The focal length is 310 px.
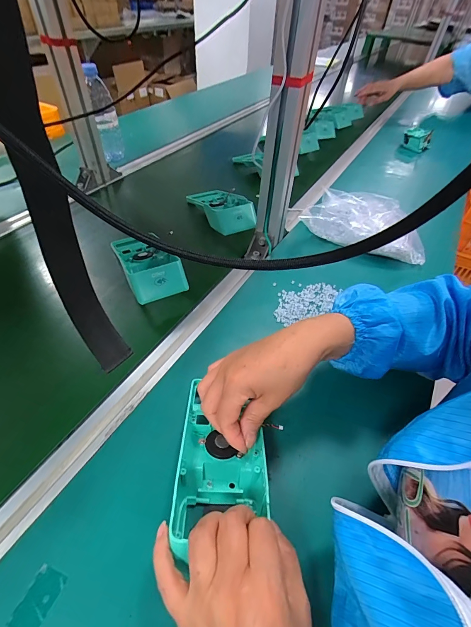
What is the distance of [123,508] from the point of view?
0.291 meters

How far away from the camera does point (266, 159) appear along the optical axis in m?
0.478

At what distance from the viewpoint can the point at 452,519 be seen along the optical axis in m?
0.203

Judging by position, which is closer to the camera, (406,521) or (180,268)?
(406,521)

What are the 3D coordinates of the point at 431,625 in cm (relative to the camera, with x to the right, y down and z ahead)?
(10.6, 16.8, 16.6)

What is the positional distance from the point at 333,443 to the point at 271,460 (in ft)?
0.246

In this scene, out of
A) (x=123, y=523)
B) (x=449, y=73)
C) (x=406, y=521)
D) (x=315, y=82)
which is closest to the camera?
(x=406, y=521)

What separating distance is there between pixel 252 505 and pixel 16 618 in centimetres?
20.1

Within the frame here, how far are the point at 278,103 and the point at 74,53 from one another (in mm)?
435

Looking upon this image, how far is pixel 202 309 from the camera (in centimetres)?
46.9

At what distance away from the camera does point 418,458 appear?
220 mm

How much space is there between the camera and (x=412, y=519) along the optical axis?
0.711 feet

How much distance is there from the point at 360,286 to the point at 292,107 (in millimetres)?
261

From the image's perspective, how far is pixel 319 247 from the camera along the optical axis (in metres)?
0.607

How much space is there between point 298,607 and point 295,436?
0.480ft

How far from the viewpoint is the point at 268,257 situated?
553mm

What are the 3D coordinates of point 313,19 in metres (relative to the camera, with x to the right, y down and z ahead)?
(0.087, -0.330, 0.346)

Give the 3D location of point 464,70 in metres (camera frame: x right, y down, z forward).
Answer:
(0.849, -0.901, 1.142)

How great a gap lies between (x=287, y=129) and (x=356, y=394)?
37.4 cm

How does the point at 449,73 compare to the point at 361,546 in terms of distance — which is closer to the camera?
the point at 361,546

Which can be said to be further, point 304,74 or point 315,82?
point 315,82

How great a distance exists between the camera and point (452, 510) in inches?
8.07

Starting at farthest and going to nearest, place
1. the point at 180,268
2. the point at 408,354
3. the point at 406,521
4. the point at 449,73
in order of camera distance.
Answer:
the point at 449,73, the point at 180,268, the point at 408,354, the point at 406,521
